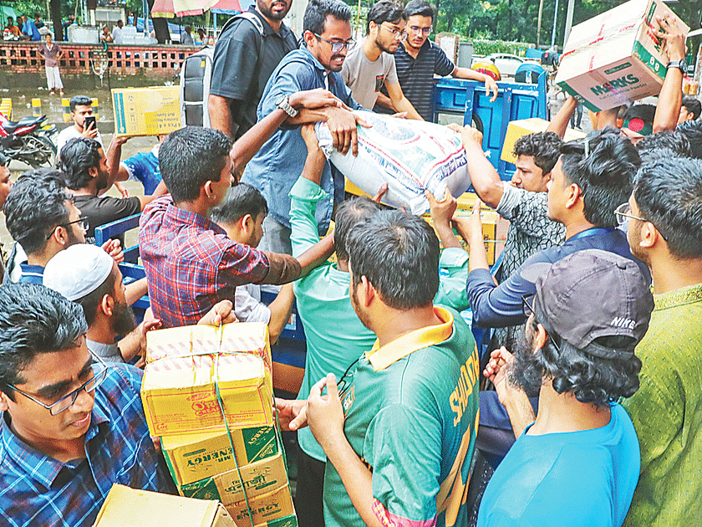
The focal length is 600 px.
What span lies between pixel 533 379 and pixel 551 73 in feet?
39.9

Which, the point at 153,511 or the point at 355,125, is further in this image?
the point at 355,125

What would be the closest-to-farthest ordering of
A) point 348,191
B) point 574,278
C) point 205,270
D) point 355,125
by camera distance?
point 574,278, point 205,270, point 355,125, point 348,191

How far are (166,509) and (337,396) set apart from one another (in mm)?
464

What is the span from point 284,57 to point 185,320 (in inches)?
67.9

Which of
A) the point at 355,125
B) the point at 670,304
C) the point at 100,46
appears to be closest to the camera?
the point at 670,304

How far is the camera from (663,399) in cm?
141

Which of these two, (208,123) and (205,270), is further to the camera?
(208,123)

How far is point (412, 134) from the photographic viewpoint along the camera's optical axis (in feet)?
8.73

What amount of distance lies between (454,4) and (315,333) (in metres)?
48.4

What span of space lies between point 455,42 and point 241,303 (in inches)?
648

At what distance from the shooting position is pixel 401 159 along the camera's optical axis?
8.48 feet

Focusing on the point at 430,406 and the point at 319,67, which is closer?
the point at 430,406

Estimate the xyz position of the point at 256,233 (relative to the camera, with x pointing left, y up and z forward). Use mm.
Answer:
(401, 127, 2591)

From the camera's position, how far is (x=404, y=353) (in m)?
1.44

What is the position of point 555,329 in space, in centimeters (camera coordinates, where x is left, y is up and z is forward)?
(-43, -14, 126)

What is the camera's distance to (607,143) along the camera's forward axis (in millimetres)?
2140

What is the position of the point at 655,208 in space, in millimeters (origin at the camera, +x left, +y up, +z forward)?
(-843, 151, 1655)

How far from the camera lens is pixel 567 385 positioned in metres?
1.21

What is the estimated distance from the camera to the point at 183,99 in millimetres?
3741

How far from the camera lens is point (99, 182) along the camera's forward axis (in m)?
3.90

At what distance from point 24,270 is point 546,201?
219cm

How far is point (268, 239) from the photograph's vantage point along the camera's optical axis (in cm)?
340
